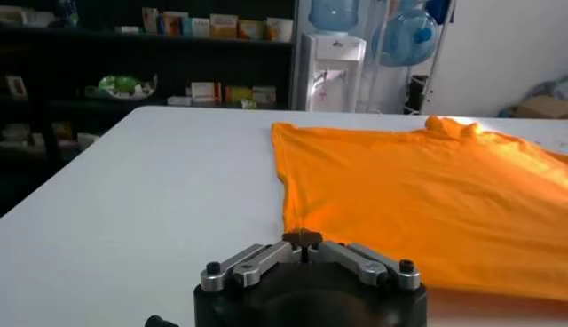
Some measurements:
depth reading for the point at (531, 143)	588 millimeters
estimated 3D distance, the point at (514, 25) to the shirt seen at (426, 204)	2155 millimeters
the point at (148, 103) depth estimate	1673 millimeters
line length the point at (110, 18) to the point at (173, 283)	1920 millimeters
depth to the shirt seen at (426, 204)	389 millimeters
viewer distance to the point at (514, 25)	1844 millimeters
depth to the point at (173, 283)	268 millimeters
